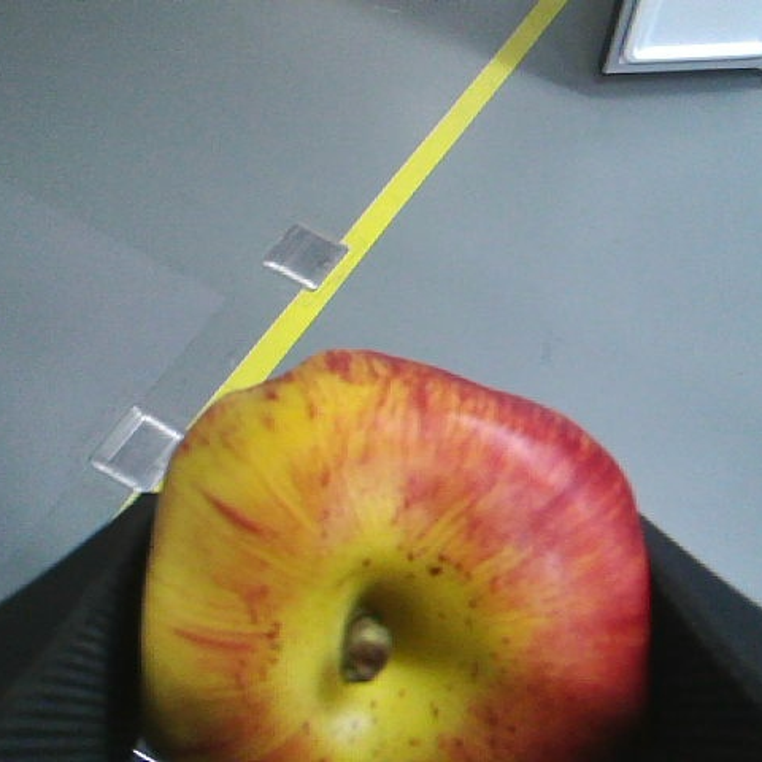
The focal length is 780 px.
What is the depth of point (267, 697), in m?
0.10
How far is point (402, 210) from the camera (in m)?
1.48
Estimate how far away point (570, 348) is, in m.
1.32
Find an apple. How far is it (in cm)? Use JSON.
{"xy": [399, 562], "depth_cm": 10.1}
